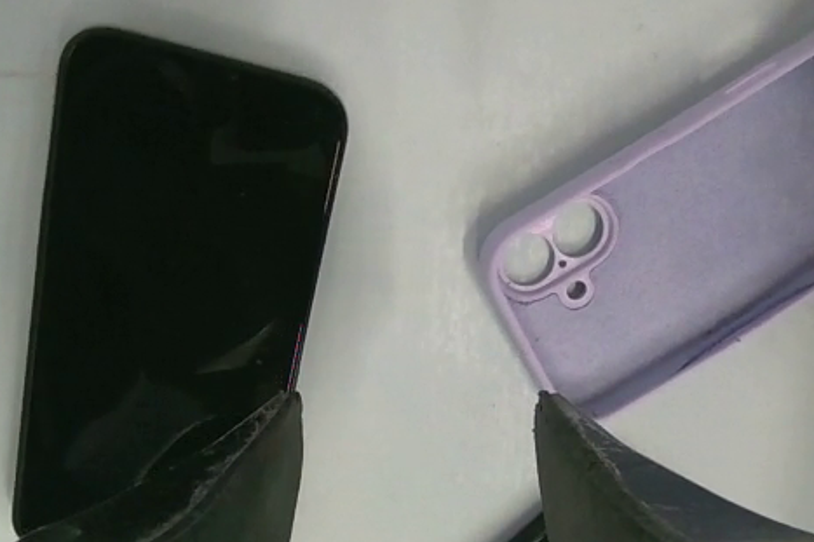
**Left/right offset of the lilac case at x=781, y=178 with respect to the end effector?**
Right: 11.9 cm.

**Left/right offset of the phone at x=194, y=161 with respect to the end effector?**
Left: 5.6 cm.

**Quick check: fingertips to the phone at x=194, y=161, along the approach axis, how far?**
Approx. 6.2 cm.

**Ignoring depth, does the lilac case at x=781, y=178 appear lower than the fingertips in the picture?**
No.

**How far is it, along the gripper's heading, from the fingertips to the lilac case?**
Approx. 9.1 cm.

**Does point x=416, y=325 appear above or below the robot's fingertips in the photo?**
Above.

